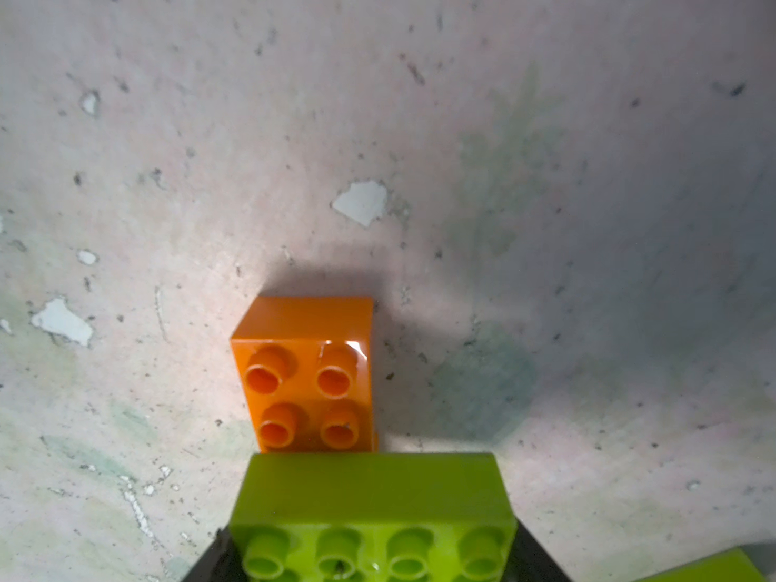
From fingertips to the orange brick @ column 306, row 372, what's the distance? Round it.
Answer: 5 cm
Operator here: in the gripper camera, should I jog up or down to aim at the lime brick @ column 374, row 508?
Answer: up
How far back from the lens is the lime brick @ column 374, row 508? Round it.
Answer: 8 cm
